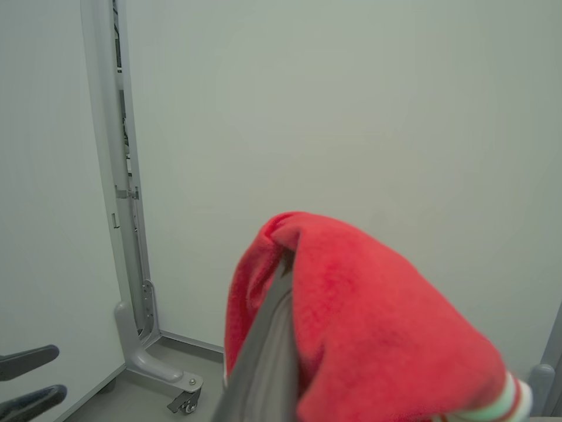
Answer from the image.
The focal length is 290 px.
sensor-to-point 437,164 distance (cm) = 51
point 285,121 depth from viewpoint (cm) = 59
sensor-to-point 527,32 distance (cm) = 41
